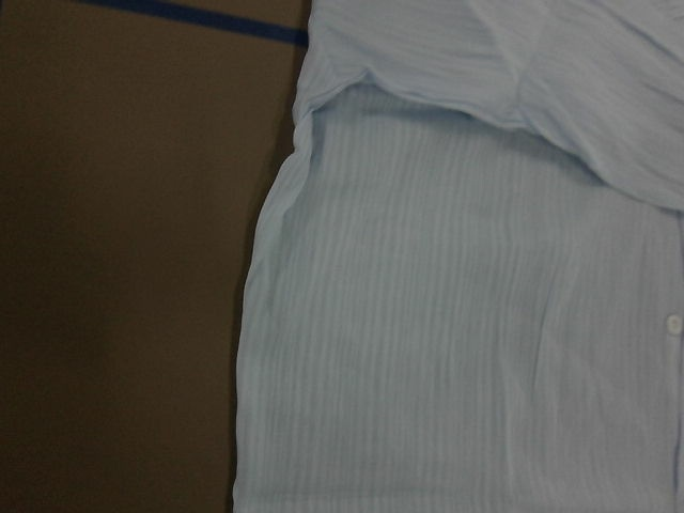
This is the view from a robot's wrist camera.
Looking at the spot at <41, 257> and the spot at <371, 103>, the camera sits closer to the spot at <41, 257>.
The distance between the lens and the spot at <234, 395> is 9.9 inches.
Of the spot at <145, 390> and the spot at <648, 265>, the shallower in depth is the spot at <145, 390>.
The direct distance between the spot at <597, 477> and the spot at <145, 390> works out to 10.0 inches.
